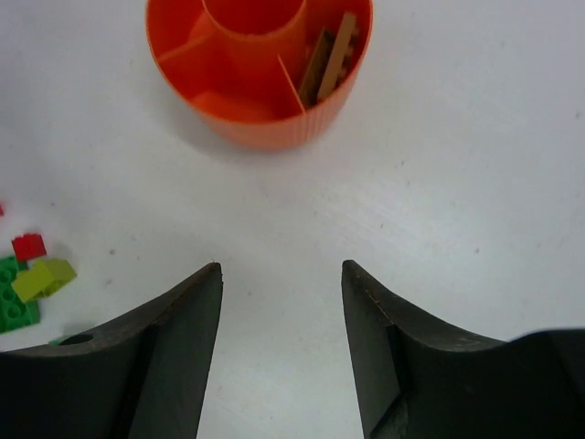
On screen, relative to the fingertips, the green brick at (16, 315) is lower.
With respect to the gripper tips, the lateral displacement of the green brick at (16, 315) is 23.7 cm to the left.
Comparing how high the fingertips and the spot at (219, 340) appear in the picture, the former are higher.
